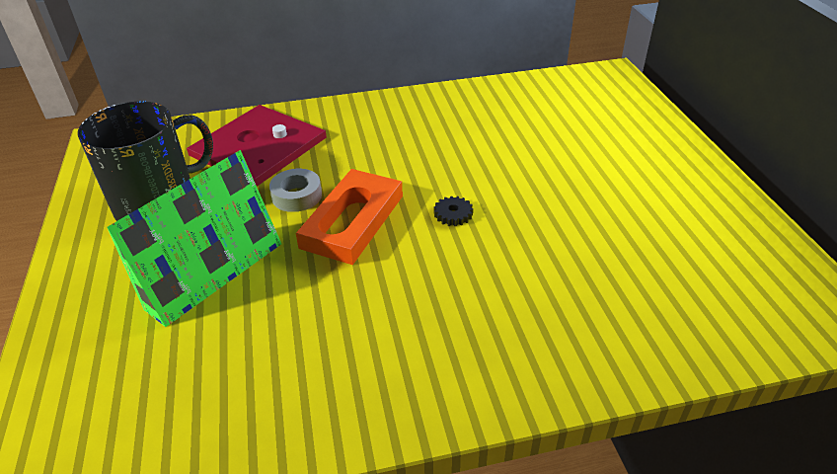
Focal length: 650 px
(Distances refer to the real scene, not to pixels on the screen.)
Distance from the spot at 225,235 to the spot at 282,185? 5.0 inches
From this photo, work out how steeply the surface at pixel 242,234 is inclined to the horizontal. 72 degrees
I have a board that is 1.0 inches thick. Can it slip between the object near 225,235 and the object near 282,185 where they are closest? yes
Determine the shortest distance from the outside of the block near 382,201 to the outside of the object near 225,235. 0.8 inches
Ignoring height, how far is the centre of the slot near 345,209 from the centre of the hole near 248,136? 8.6 inches
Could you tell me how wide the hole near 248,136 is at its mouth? 1.1 inches
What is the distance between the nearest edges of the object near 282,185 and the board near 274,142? 1.0 inches
